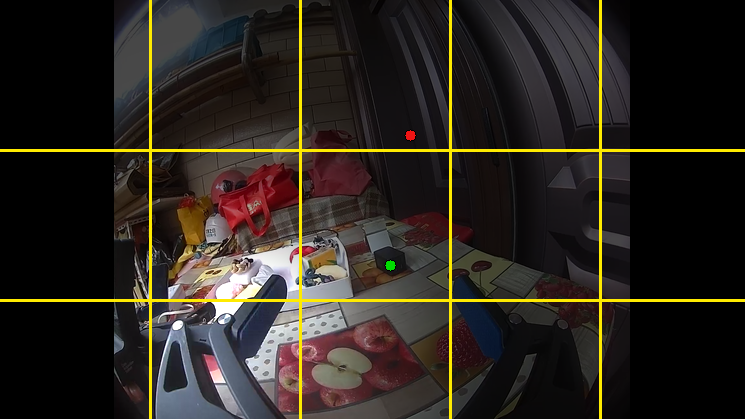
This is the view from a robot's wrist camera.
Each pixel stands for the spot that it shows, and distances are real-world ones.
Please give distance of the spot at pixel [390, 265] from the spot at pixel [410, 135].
29.5 in.
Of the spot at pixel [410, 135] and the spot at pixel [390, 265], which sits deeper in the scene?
The spot at pixel [410, 135].
